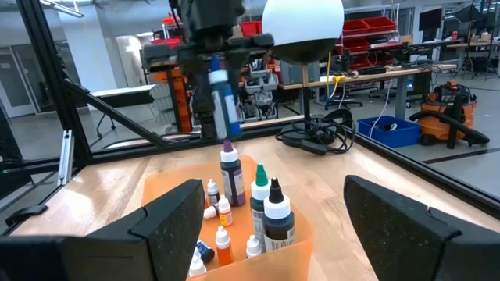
(1) How far away is the green-tipped bottle at [261, 186] from the hand's fingertips?
Solution: About 17.1 cm straight-line.
(2) does the tool need to go right to center on the white cap at [197, 266]
Solution: no
(3) How far ahead of the fingertips, in the direction they point, is the white cap at [197, 266]?
Solution: About 11.2 cm.
